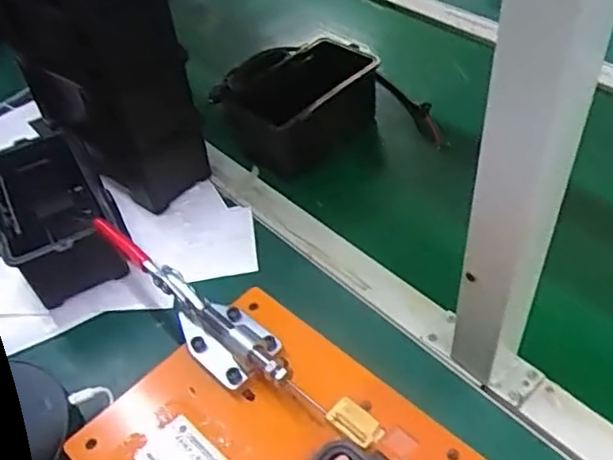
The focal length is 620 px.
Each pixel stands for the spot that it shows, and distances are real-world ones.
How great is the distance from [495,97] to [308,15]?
2.186 feet

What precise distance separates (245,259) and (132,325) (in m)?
0.121

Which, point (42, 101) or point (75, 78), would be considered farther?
point (42, 101)

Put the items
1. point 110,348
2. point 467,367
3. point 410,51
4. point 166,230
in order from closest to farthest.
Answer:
point 467,367 < point 110,348 < point 166,230 < point 410,51

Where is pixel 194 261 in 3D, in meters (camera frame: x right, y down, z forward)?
(-0.111, 0.031, 0.627)

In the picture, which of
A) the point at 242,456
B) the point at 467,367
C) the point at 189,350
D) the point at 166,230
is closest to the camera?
the point at 242,456

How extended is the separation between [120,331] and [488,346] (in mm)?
329

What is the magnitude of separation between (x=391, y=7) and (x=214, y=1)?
0.323 m

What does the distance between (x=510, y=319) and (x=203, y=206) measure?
0.349 metres

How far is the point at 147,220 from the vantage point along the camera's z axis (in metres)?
0.667

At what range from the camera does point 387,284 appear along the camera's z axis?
1.904 ft

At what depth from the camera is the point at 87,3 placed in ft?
1.665

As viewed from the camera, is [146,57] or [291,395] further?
[146,57]

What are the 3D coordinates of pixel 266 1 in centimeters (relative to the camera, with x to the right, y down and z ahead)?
(-6.6, -37.7, 103.2)

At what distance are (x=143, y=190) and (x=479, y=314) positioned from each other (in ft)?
1.268

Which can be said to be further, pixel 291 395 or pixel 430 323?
pixel 430 323

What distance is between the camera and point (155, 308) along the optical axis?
0.595m

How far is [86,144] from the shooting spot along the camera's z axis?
2.122 feet

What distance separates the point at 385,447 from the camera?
37.8 centimetres

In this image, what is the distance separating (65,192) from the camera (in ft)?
2.222

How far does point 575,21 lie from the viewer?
28.3 centimetres

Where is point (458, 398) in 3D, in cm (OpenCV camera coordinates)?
(15.2, 16.8, 62.0)

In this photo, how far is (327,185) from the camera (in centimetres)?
73.9
